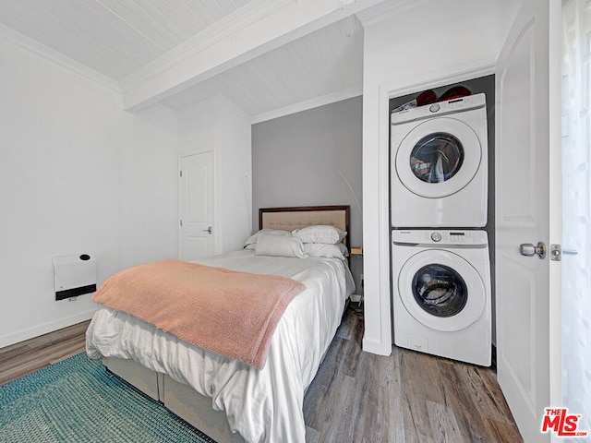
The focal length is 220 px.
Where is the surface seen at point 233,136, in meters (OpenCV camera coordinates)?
(-0.90, -1.23, 3.11)

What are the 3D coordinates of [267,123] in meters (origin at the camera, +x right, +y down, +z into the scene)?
(-0.43, -1.52, 3.33)

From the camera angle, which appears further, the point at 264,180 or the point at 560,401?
the point at 264,180

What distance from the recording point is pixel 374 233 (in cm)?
173

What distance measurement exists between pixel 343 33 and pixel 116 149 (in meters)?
2.85

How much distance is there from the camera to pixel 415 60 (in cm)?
162

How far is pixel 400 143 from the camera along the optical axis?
1.70 metres

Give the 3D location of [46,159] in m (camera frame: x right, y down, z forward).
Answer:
(-2.44, -0.61, 2.11)

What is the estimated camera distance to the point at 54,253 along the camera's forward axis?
2197 mm

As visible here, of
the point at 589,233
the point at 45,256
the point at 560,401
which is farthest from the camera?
the point at 45,256

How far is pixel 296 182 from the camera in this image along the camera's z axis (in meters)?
3.06

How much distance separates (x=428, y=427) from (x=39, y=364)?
2.68 m

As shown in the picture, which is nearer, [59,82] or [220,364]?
[220,364]

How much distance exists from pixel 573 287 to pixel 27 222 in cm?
390

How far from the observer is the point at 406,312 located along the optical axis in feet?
5.55

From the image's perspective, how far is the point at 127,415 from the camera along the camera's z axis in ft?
3.86

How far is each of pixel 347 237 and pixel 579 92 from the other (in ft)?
6.56

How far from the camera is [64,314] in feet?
7.36

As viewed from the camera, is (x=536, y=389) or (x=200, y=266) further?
(x=200, y=266)

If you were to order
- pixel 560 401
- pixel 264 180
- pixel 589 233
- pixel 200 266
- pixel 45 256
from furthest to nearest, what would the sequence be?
pixel 264 180
pixel 45 256
pixel 200 266
pixel 589 233
pixel 560 401

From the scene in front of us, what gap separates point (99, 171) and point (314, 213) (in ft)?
8.56

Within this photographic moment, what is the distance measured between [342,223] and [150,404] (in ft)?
7.52

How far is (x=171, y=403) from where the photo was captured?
1154 millimetres
